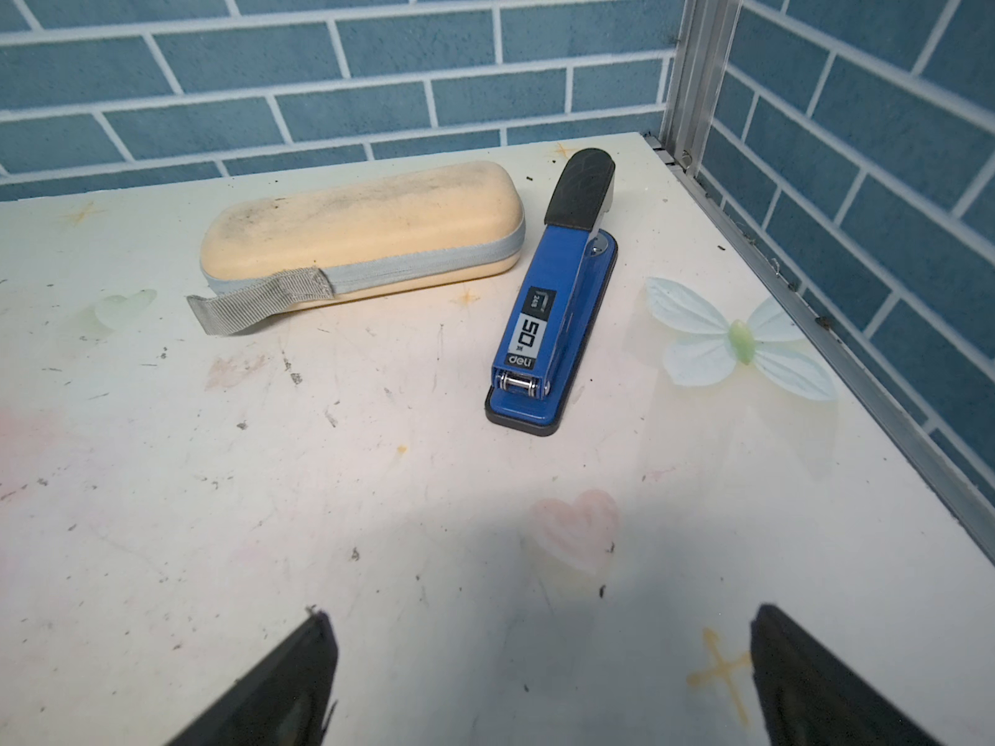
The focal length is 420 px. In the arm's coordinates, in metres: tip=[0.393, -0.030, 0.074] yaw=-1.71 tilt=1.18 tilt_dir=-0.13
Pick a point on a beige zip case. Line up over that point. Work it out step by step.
Beige zip case: pixel (364, 232)
Where the gripper would land: (537, 678)
Error right in the picture ≈ -0.094 m
Error up in the picture ≈ 0.183 m
Picture right, in the arm's axes = (cos(yaw), sin(yaw)) = (cos(-1.71), sin(-1.71)) = (-0.139, -0.990)
Picture up, in the arm's axes = (-sin(yaw), cos(yaw)) = (0.990, -0.139)
Move = error right * picture right + error up * picture up = -0.094 * (-0.139, -0.990) + 0.183 * (0.990, -0.139) = (0.194, 0.068) m
New position = tip + move = (0.393, -0.030) + (0.194, 0.068) = (0.587, 0.038) m
Distance to move = sqrt(0.194^2 + 0.068^2) = 0.206 m
Already lined up (within 0.02 m)? 0.206 >= 0.02, so no
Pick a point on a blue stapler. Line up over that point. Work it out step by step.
Blue stapler: pixel (552, 317)
Where the gripper would land: (537, 678)
Error right in the picture ≈ 0.008 m
Error up in the picture ≈ 0.126 m
Picture right, in the arm's axes = (cos(yaw), sin(yaw)) = (cos(-1.71), sin(-1.71)) = (-0.139, -0.990)
Picture up, in the arm's axes = (-sin(yaw), cos(yaw)) = (0.990, -0.139)
Move = error right * picture right + error up * picture up = 0.008 * (-0.139, -0.990) + 0.126 * (0.990, -0.139) = (0.124, -0.025) m
New position = tip + move = (0.393, -0.030) + (0.124, -0.025) = (0.517, -0.055) m
Distance to move = sqrt(0.124^2 + (-0.025)^2) = 0.126 m
Already lined up (within 0.02 m)? 0.126 >= 0.02, so no
